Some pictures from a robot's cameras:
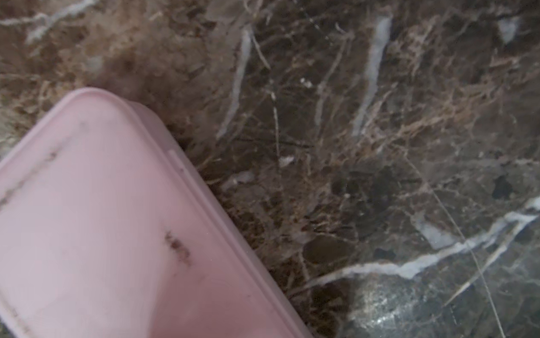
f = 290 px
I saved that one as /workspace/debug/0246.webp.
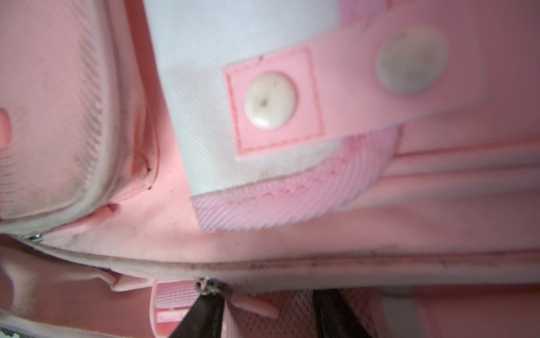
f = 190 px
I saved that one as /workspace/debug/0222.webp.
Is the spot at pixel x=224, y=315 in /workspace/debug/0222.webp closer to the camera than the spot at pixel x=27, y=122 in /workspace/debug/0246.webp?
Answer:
Yes.
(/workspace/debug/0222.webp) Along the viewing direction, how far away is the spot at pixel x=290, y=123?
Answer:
5.0 centimetres.
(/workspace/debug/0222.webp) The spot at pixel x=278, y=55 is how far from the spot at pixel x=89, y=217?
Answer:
9.3 centimetres.
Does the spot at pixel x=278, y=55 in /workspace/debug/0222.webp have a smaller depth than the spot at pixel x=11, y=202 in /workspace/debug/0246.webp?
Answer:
Yes.
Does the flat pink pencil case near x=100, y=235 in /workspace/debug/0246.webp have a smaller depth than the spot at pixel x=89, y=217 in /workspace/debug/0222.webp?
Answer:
No.
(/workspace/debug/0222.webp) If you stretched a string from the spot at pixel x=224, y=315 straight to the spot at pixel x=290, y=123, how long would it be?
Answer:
7.3 centimetres.
